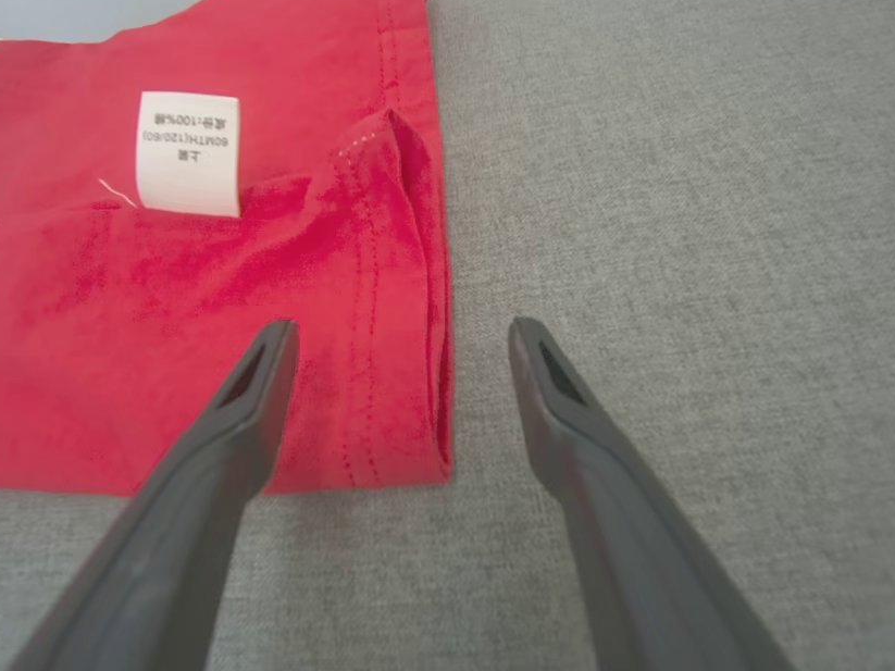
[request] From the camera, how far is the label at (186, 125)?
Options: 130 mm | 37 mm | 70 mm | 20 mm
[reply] 130 mm
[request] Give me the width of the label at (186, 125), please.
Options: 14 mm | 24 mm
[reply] 24 mm
